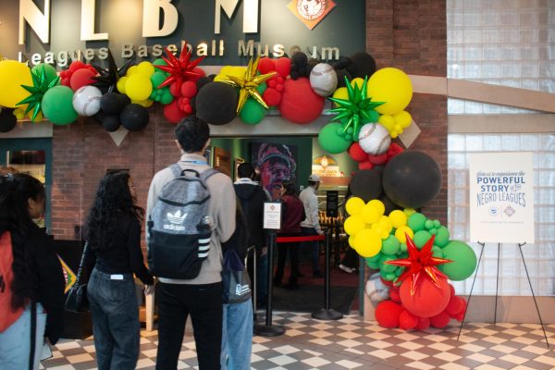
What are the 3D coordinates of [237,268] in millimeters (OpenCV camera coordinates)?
(-223, 465, 2881)

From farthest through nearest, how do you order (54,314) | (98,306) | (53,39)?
(53,39), (98,306), (54,314)

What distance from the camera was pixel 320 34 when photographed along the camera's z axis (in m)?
6.05

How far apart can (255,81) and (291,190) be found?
239 cm

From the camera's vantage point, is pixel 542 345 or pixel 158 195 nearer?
pixel 158 195

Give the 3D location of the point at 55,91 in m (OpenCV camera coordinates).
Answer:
(-2.43, -1.03, 5.69)

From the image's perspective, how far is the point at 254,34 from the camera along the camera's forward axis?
20.2 ft

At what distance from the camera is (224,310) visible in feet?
9.59

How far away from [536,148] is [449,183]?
40.4 inches

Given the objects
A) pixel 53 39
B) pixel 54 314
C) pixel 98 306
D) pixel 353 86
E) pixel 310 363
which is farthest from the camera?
pixel 53 39

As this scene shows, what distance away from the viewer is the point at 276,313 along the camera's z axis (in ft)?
19.5

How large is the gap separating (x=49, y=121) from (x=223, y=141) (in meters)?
2.89

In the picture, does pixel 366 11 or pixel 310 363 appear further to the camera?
pixel 366 11

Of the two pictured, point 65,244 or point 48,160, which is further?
point 48,160

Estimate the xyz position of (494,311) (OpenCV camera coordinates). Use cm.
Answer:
(236, 137, 565)

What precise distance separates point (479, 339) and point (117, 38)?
5298 mm

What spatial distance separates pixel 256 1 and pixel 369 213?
292cm

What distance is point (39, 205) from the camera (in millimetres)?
2545

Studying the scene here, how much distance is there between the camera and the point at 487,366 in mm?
4215

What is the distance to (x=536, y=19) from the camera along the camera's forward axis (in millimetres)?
5777

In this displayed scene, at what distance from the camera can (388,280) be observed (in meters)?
5.21

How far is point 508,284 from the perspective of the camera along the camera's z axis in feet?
18.8

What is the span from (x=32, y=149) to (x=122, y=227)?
4.44m
